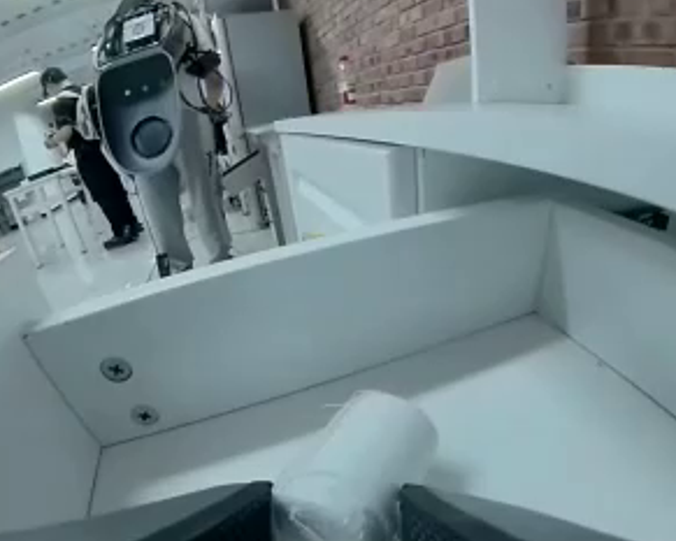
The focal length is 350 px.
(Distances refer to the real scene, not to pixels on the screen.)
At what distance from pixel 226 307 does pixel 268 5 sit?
324.5 centimetres

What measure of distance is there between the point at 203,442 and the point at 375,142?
193mm

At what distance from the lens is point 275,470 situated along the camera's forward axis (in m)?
0.14

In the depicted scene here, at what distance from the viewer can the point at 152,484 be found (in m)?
0.14

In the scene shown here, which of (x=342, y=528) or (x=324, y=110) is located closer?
(x=342, y=528)

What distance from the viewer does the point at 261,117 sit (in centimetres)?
229.4

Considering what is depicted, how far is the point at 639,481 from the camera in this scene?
10.4 cm

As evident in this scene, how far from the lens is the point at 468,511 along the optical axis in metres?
0.07

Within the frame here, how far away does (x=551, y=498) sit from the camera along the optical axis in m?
0.11

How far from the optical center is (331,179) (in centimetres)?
31.4

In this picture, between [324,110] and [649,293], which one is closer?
[649,293]

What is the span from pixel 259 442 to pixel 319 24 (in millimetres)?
2426

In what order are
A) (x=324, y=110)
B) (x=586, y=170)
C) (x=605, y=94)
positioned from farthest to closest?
(x=324, y=110), (x=605, y=94), (x=586, y=170)

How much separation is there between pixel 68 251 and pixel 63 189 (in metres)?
0.63

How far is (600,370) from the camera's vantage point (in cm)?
16.4

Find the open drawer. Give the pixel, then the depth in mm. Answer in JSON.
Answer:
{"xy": [658, 451], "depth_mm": 113}

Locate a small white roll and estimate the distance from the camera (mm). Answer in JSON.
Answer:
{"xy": [361, 456], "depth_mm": 99}

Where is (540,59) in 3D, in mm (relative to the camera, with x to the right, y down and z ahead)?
(381, -419, 584)

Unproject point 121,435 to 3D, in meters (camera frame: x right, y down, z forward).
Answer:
(-0.118, 0.085, 0.158)
